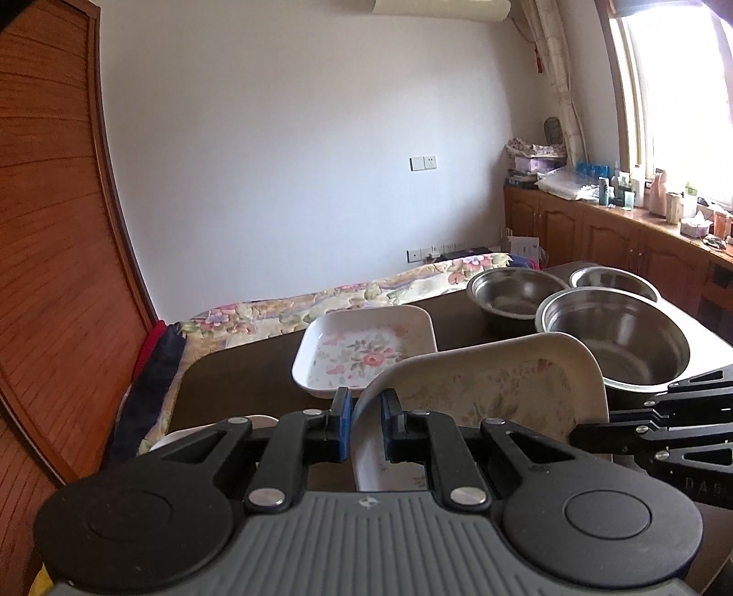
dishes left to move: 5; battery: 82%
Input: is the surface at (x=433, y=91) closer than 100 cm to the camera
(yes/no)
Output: no
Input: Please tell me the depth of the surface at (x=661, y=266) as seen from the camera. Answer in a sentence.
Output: That's 102 cm.
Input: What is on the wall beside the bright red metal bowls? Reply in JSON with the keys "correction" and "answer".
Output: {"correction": "The metal bowls are silver, not bright red.", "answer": "There are white sockets or switches on the pale wall behind the table."}
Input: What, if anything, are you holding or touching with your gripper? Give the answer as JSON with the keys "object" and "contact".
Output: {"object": "white dish with a floral pattern", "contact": "its edge appears to be between your gripper's fingers"}
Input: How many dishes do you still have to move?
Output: 5 dishes
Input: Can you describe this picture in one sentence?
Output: Your black gripper is over a dark tabletop with floral-patterned dishes and shiny metal bowls, in a room with pale walls, a window and wooden cabinets.
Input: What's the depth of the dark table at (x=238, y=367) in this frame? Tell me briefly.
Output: Around 38 cm.
